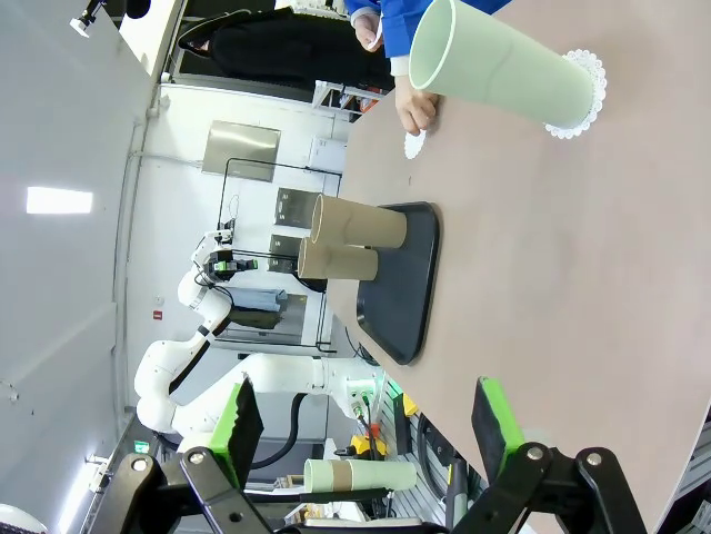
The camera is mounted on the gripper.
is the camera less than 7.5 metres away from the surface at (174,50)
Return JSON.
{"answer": true}
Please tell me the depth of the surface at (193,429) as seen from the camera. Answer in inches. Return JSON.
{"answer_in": 39.5}
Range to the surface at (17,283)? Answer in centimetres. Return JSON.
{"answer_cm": 187.1}
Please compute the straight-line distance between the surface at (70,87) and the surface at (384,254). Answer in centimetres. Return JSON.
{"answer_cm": 282.2}
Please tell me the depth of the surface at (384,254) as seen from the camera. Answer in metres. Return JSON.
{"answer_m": 0.804}
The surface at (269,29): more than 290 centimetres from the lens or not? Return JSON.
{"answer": false}
